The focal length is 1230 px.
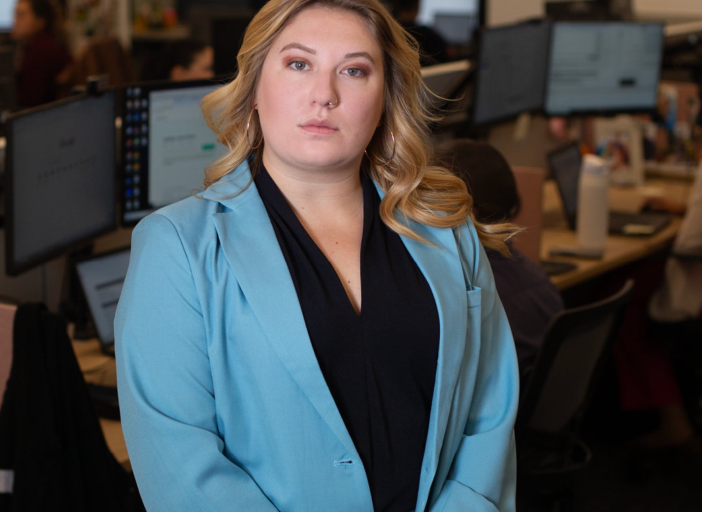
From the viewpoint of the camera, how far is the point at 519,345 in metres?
2.27

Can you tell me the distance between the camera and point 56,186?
2329mm

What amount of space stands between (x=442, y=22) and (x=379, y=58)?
20.6 feet

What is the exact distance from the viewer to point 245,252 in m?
1.32

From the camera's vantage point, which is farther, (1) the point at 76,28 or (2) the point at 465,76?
(1) the point at 76,28

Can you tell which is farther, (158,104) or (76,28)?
(76,28)

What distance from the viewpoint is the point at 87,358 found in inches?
94.4

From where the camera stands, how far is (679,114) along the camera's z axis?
471 centimetres

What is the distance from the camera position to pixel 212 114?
147 centimetres

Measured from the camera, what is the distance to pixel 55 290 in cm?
269

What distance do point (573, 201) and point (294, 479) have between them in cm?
260

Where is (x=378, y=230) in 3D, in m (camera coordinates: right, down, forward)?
(0.03, -0.03, 1.44)

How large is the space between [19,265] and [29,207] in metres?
0.11

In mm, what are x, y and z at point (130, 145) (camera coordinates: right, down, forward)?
(-467, -233, 2599)

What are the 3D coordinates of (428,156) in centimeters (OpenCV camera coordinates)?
(9, -12, 149)

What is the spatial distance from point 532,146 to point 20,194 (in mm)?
2368

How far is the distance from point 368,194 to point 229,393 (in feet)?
1.01

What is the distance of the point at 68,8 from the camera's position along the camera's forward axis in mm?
7999

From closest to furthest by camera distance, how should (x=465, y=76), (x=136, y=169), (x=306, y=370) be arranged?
1. (x=306, y=370)
2. (x=136, y=169)
3. (x=465, y=76)

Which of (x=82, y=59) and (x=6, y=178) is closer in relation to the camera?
(x=6, y=178)

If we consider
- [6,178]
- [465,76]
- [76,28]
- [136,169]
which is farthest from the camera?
[76,28]

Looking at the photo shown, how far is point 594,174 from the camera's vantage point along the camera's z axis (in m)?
3.40

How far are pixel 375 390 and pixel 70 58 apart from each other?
473 cm
